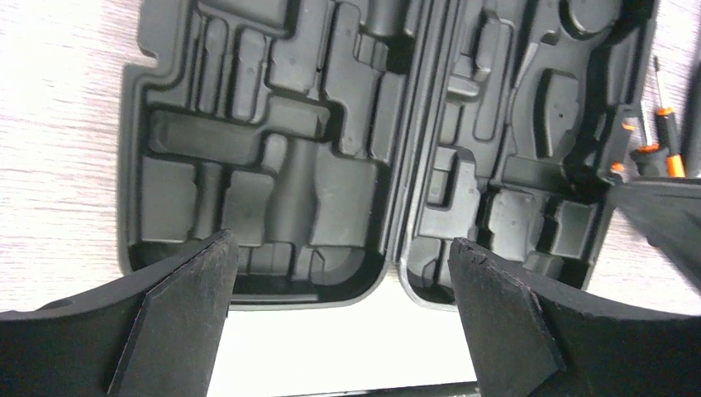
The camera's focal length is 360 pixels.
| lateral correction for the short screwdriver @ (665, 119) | Right 29 centimetres |
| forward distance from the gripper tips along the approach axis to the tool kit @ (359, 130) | 8 centimetres |
